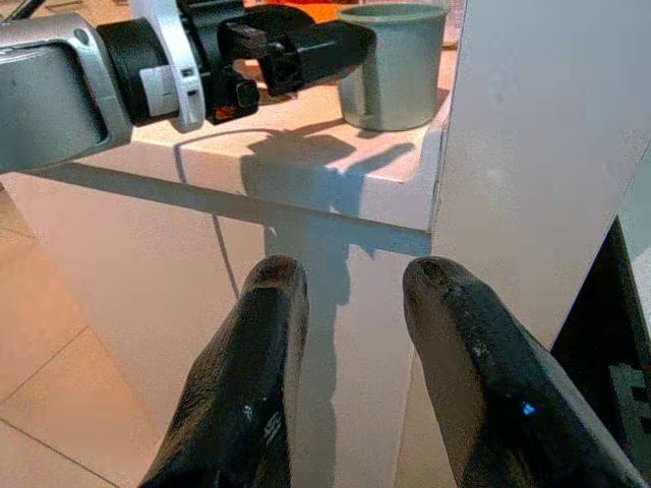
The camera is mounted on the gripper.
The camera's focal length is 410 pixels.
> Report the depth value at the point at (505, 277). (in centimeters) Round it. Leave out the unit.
26
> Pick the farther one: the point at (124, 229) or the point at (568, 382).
point at (124, 229)
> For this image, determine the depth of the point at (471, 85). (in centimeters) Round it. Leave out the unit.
20
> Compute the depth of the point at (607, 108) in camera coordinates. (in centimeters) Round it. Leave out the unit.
19
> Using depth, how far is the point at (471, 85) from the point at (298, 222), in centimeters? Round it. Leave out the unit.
17
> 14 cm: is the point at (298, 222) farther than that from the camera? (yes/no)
yes
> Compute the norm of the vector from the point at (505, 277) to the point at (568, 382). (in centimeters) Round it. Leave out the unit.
22
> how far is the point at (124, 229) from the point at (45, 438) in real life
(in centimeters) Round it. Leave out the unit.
79
